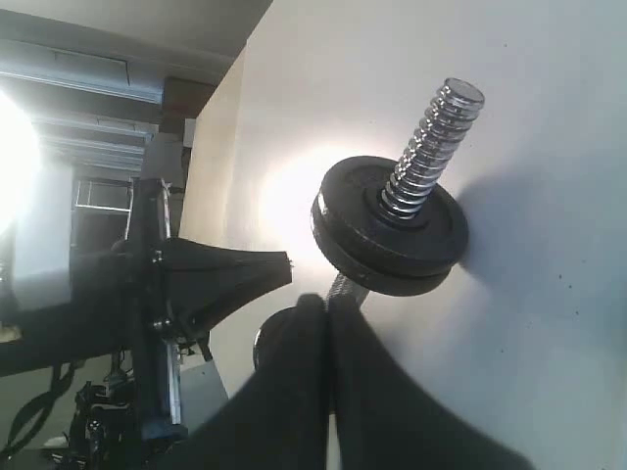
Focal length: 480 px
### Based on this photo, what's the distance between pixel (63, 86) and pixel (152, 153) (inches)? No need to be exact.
32

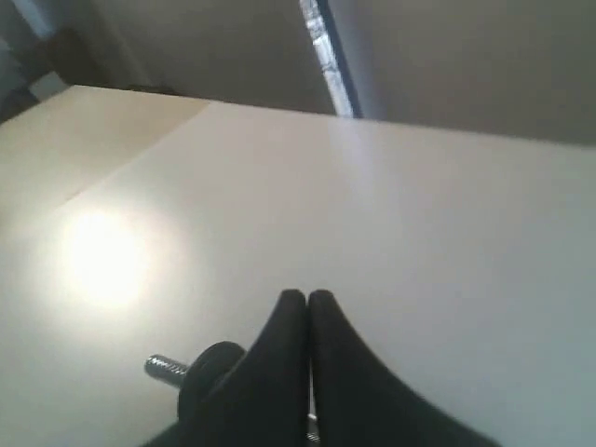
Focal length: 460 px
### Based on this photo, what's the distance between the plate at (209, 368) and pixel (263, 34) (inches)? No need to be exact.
53

